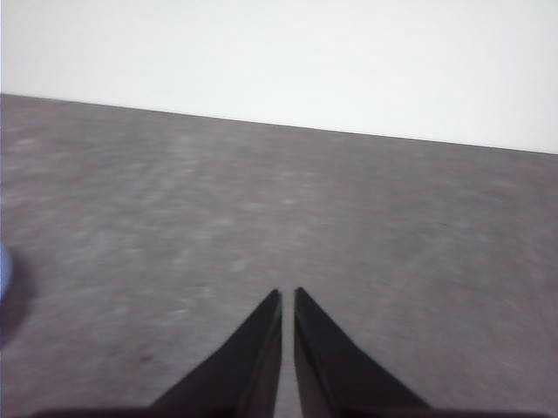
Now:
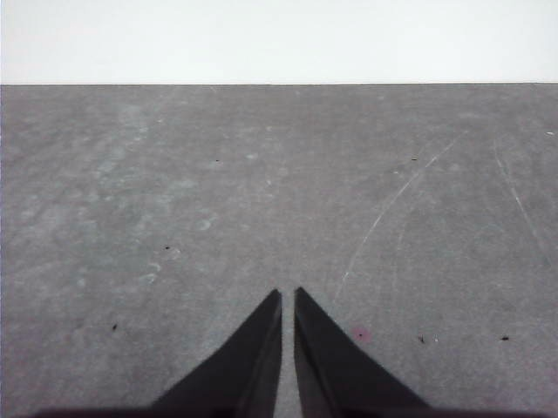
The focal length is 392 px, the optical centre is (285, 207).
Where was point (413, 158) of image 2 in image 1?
[443, 223]
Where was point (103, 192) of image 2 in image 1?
[149, 221]
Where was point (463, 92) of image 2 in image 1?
[502, 157]
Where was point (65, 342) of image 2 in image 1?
[102, 366]
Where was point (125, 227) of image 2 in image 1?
[164, 259]
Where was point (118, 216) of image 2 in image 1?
[159, 247]
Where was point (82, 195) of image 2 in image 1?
[130, 222]
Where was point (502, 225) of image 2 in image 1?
[523, 306]
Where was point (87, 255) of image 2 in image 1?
[129, 283]
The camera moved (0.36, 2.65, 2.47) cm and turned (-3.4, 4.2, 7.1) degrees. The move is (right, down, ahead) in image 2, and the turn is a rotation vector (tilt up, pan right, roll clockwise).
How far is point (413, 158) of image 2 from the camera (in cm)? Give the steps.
In image 1: (443, 223)
Lens distortion: small
With the camera's turn undone = (443, 223) rotated by (3.4, -4.2, -7.1) degrees = (410, 182)
Parallax in y = 182 - 158 = 24 px
Pixels from centre = 182 - 207 = -25 px
Depth = (focal length × move down - pixels from centre × move ahead) / parallax = (392 × 2.65 - (-25) × 2.47) / 24 = (1038.8 - (-61.75)) / 24 = 1100.55 / 24 = 45.9 cm
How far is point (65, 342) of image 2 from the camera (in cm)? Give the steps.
In image 1: (102, 366)
Lens distortion: small
With the camera's turn undone = (102, 366) rotated by (3.4, -4.2, -7.1) degrees = (91, 368)
Parallax in x = 91 - 65 = 26 px
Pixels from centre = 91 - 285 = -194 px
Depth = (focal length × move right - pixels from centre × move ahead) / parallax = (392 × 0.36 - (-194) × 2.47) / 26 = (141.12 - (-479.18)) / 26 = 620.3 / 26 = 23.9 cm
